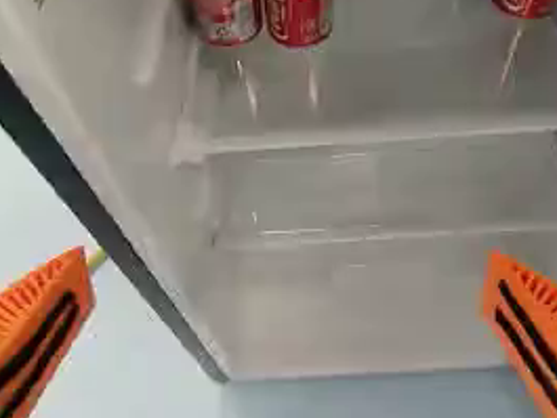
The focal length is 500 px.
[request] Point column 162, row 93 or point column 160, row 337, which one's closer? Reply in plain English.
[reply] Pretty sure it's point column 162, row 93.
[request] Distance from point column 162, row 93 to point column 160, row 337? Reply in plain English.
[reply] About 0.436 meters, straight-line.
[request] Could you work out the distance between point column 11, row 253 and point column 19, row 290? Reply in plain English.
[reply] approx 0.693 meters
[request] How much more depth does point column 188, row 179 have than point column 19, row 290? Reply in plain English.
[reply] About 0.260 meters further away.
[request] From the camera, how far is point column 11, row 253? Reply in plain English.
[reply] 0.766 meters from the camera.
